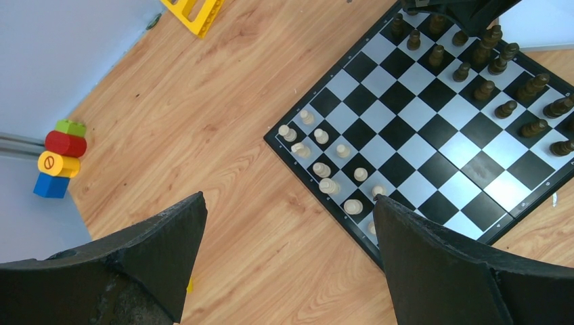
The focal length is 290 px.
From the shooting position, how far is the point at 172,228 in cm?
10.5

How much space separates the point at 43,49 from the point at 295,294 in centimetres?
54.6

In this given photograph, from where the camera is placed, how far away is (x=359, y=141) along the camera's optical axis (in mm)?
369

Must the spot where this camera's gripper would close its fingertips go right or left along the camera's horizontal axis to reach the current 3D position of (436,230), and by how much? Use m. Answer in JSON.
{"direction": "right", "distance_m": 0.049}

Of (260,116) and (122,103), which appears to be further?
(122,103)

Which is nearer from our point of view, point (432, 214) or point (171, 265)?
point (171, 265)

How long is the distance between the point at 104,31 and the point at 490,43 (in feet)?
1.905

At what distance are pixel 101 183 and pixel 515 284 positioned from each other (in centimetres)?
59.3

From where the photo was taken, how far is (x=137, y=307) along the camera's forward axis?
8.2 centimetres

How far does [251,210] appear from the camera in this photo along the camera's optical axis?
0.419 meters

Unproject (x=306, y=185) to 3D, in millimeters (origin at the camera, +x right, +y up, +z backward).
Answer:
(19, -27, -384)

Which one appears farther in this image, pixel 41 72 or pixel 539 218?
pixel 41 72

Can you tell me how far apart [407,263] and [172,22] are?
55.8 cm

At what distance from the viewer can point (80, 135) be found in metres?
0.533

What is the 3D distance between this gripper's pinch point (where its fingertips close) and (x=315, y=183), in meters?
0.232

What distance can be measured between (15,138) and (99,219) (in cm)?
23.8

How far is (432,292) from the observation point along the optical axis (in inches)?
3.42

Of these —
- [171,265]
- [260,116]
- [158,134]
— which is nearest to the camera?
[171,265]

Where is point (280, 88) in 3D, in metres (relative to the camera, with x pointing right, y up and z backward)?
(-0.017, 0.113, -0.431)

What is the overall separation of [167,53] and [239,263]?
37.6 cm

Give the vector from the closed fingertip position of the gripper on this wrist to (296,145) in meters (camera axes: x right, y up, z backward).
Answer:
(0.007, 0.041, -0.205)

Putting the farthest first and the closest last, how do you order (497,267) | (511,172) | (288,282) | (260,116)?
1. (260,116)
2. (288,282)
3. (511,172)
4. (497,267)

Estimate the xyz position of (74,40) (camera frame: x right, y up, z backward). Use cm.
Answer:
(-36.5, 20.9, -48.6)

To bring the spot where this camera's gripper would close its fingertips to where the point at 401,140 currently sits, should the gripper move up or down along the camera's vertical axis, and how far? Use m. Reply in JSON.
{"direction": "up", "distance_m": 0.047}

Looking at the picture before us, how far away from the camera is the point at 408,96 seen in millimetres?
358

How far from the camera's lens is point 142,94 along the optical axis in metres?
0.511

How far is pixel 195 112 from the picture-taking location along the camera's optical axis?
47.1 cm
